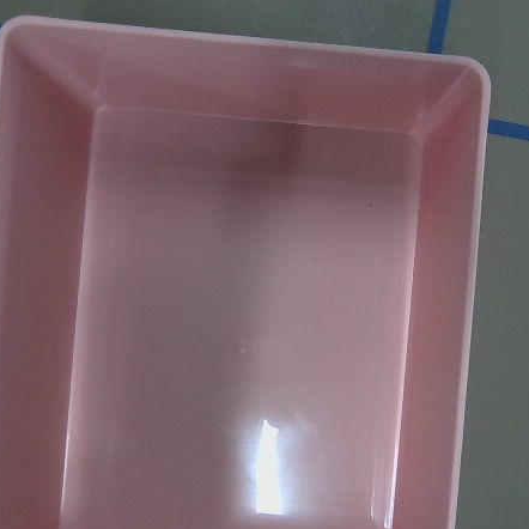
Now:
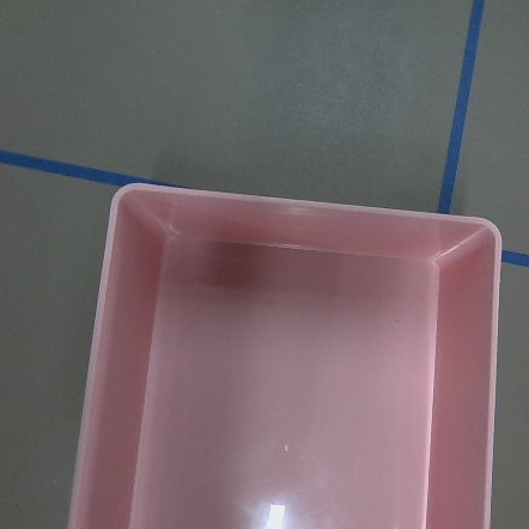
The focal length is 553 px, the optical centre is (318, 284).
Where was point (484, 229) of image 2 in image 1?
[468, 71]
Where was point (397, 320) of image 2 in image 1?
[372, 203]
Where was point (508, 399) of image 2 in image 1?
[499, 294]
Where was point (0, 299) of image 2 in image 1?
out of view
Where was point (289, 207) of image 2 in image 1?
[225, 48]
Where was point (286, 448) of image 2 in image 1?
[244, 349]
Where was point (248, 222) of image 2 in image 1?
[183, 76]
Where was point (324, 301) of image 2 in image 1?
[286, 181]
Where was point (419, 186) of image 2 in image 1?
[400, 42]
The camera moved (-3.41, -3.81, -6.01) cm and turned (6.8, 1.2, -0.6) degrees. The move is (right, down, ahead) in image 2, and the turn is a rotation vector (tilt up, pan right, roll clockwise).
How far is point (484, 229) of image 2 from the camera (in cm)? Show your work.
Same point in image 1: (468, 71)
Lens distortion: small
Corrected for the turn = (468, 71) rotated by (-6.8, -1.2, 0.6) degrees = (452, 146)
Disparity in y = 146 - 229 = -83 px
Pixels from centre = 146 - 284 = -138 px
Depth = (focal length × move down - pixels from centre × move ahead) / disparity = (553 × (-3.81) - (-138) × (-6.01)) / (-83) = (-2106.93 - 829.38) / (-83) = -2936.31 / (-83) = 35.4 cm
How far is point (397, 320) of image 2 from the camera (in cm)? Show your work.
Same point in image 1: (372, 203)
Lens distortion: small
Corrected for the turn = (372, 203) rotated by (-6.8, -1.2, 0.6) degrees = (360, 270)
Disparity in y = 270 - 320 = -50 px
Pixels from centre = 270 - 284 = -14 px
Depth = (focal length × move down - pixels from centre × move ahead) / disparity = (553 × (-3.81) - (-14) × (-6.01)) / (-50) = (-2106.93 - 84.14) / (-50) = -2191.07 / (-50) = 43.8 cm
